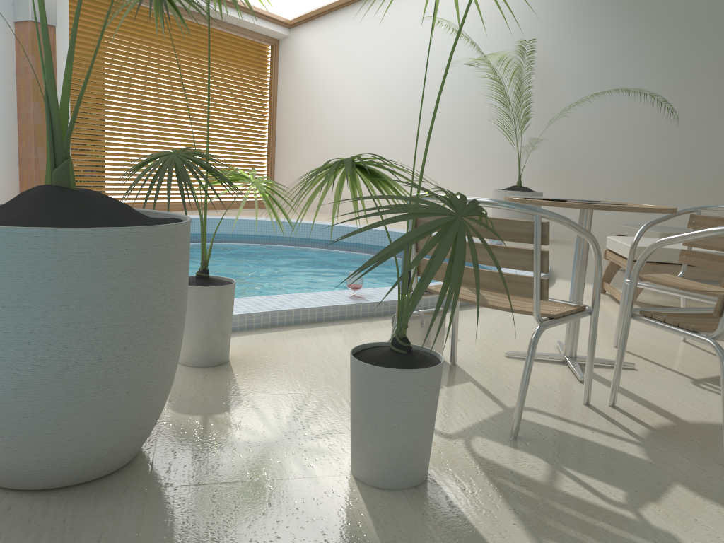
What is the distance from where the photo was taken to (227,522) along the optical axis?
1.41 metres

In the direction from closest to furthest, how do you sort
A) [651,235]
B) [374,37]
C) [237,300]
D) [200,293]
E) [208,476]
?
[208,476]
[200,293]
[237,300]
[651,235]
[374,37]

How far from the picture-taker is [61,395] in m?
1.37

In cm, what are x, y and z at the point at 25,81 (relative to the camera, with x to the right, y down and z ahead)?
(-376, -212, 699)

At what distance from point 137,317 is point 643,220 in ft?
27.2

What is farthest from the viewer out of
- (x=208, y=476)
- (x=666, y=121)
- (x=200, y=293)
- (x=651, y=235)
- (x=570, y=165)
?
(x=570, y=165)

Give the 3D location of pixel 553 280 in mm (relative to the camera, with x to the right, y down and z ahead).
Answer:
(1565, 72, 5129)

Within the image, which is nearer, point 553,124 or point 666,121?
point 666,121

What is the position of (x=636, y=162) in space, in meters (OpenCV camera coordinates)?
(3.70, -1.47, 8.44)

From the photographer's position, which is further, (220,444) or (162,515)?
(220,444)

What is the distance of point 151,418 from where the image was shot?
1.60m

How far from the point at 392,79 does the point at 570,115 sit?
294 cm

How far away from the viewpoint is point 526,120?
8383 mm

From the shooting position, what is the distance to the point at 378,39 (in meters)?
10.2

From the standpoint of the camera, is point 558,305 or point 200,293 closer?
point 558,305

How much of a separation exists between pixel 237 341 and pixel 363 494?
142 cm

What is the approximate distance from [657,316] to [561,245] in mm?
6051

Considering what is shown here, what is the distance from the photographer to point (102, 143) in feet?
28.4

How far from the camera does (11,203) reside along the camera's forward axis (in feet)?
4.96

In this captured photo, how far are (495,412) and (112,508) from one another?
1263 millimetres

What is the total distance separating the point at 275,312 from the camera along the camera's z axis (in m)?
3.13

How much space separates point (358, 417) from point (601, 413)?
1054 mm

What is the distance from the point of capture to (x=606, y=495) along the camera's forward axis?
1.63 m
